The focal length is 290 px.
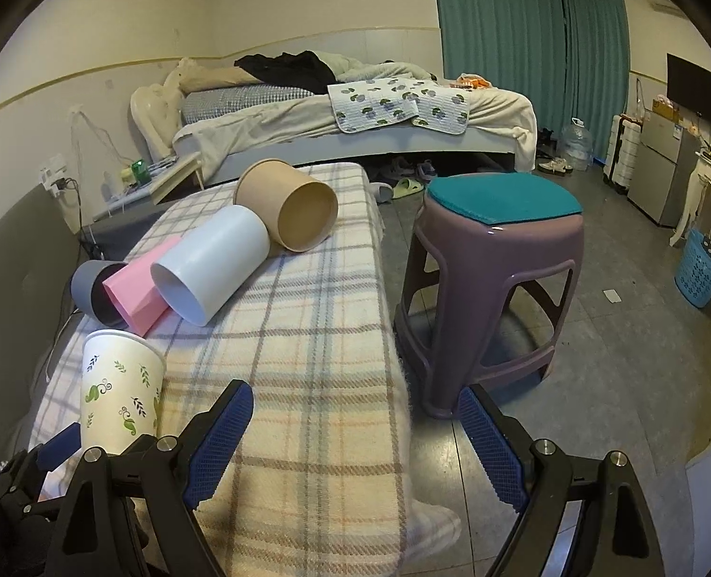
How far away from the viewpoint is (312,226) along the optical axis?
28.8 centimetres

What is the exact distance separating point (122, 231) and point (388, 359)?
3.190 feet

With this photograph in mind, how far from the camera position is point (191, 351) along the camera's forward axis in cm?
20.9

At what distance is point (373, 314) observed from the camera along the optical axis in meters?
0.217

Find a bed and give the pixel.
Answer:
(282, 127)

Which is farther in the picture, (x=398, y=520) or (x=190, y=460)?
(x=398, y=520)

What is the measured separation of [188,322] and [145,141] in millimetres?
1631

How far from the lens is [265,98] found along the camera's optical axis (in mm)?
1257

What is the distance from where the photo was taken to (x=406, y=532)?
0.105 metres

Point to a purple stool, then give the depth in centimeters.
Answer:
(490,271), 41.3 centimeters

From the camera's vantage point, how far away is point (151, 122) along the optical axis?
1.082 meters

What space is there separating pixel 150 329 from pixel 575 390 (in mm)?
925

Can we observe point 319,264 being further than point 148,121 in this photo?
No

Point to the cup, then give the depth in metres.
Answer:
[117, 394], 0.126 metres

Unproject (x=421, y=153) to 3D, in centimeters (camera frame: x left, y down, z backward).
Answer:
(-38.7, -80.2, -156.4)

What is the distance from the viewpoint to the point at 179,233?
386 mm

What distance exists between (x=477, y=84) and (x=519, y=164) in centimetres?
52.7

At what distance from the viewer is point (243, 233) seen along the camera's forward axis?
23.6cm

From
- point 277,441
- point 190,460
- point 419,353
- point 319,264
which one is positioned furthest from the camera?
point 419,353

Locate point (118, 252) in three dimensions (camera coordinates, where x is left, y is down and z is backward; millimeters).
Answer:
(808, -135, -752)
